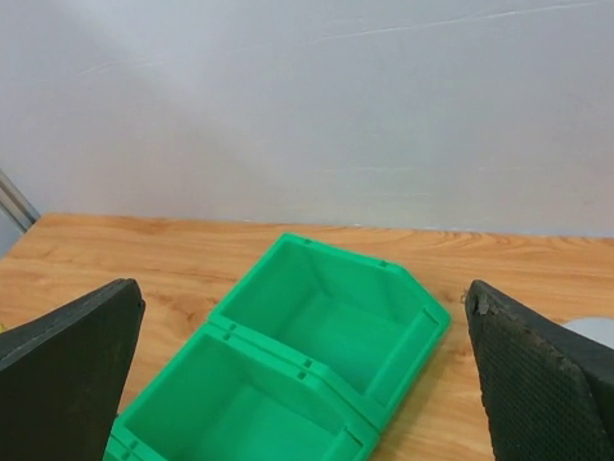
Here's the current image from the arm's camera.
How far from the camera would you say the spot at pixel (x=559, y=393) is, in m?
0.09 metres from the camera.
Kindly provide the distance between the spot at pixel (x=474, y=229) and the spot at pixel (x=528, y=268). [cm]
That's roughly 8 centimetres.
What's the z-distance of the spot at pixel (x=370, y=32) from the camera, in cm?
47 centimetres, roughly.
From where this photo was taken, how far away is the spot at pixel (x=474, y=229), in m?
The camera is 0.58 metres from the spot at pixel (x=474, y=229).
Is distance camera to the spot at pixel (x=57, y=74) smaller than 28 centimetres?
no
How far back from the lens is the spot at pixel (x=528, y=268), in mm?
Its depth is about 527 millimetres.
